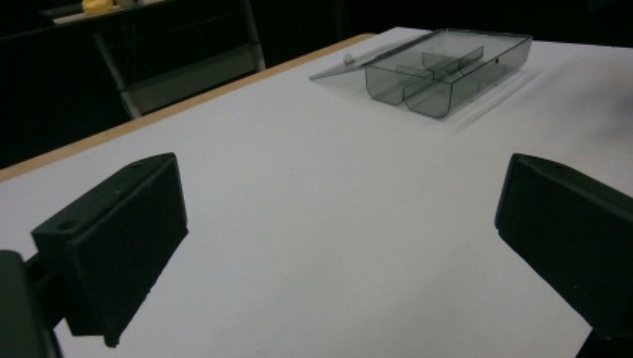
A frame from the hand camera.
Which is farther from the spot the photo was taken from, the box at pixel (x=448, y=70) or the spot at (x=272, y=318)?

Looks like the box at pixel (x=448, y=70).

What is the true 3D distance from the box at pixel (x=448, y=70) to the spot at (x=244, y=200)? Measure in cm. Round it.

About 35 centimetres.

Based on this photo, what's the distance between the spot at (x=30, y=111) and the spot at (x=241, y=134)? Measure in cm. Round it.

Looks like 123 centimetres.

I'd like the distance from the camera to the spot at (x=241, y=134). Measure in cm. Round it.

Close to 41 centimetres.

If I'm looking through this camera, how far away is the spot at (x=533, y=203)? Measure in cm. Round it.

Roughly 8 centimetres from the viewpoint.

